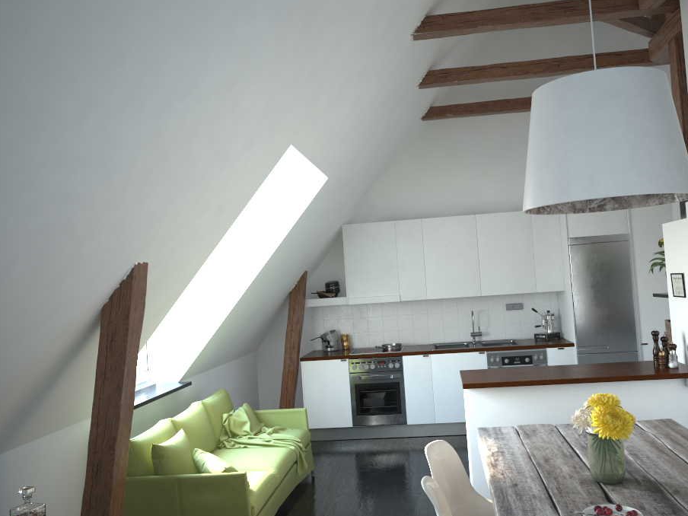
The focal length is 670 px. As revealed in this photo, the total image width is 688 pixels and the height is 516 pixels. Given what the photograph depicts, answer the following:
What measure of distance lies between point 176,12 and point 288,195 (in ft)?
11.3

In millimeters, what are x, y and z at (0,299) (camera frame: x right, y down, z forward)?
(-1260, 152, 2509)

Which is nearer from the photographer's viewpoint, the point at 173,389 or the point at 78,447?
the point at 78,447

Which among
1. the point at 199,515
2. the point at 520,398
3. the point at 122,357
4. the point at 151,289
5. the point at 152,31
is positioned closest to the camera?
the point at 152,31

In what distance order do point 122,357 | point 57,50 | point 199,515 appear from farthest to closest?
point 199,515 > point 122,357 > point 57,50

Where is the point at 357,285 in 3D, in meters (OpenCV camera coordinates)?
(0.15, 0.31, 7.61)

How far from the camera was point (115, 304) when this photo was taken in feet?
11.0

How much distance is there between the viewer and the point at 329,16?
343 cm

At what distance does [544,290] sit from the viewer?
732 centimetres

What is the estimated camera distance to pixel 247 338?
7214 millimetres

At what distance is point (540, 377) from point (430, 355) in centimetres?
238

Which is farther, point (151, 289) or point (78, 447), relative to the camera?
point (78, 447)

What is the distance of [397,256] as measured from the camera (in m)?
7.56

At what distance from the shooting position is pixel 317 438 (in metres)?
7.39

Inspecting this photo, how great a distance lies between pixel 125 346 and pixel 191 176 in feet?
2.94

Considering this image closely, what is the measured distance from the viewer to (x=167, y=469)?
416cm

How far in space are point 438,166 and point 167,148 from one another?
5.50 metres

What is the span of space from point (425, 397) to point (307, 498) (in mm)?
2165

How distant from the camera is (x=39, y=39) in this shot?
6.00ft

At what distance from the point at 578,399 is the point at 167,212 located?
10.5 ft

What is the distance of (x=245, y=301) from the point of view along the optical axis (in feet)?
19.7

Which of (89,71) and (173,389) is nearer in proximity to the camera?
(89,71)

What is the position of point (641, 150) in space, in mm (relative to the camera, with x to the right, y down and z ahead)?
(1119, -406, 2513)
